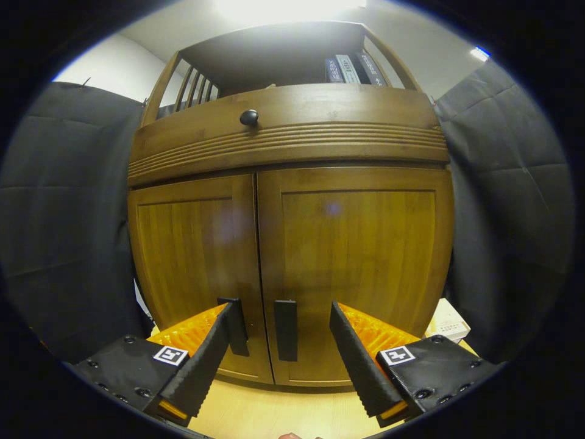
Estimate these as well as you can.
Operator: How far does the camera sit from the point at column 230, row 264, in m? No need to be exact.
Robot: Looks like 0.27 m.
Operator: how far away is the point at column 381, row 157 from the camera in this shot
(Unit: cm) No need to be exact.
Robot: Somewhere near 22 cm.
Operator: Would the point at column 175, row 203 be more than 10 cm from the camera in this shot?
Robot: yes
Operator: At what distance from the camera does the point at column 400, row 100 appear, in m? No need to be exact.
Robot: The depth is 0.21 m.
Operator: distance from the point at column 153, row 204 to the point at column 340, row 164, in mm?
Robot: Estimated: 306 mm.
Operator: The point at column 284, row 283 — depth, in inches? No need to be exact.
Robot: The depth is 10 in.
